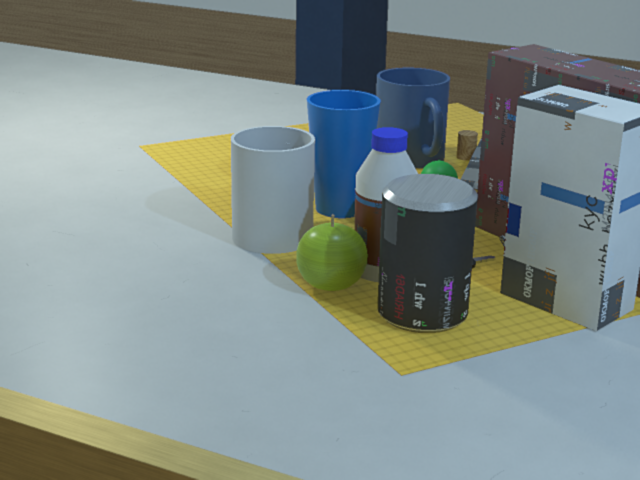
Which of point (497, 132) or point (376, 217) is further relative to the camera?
point (497, 132)

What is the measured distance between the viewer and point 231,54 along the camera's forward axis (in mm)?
5367

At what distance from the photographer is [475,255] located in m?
1.008

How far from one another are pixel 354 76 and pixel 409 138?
95.58 inches

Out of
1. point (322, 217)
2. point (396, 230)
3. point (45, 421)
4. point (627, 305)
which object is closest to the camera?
point (45, 421)

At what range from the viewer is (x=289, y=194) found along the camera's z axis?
0.984 metres

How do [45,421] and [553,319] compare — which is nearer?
[45,421]

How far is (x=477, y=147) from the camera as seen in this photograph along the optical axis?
4.090ft

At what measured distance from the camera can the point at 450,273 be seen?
2.770ft

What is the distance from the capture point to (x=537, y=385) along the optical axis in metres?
0.796

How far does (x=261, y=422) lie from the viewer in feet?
2.439

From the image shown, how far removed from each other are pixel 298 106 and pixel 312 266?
1.906 feet

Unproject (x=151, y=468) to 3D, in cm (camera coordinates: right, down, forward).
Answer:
(-7.1, 9.6, 46.0)

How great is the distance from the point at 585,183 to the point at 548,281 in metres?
0.094

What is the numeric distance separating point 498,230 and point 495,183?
0.046m

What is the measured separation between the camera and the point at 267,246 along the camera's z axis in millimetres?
1000

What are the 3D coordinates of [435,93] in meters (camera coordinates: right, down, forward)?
(0.127, -0.161, 1.199)
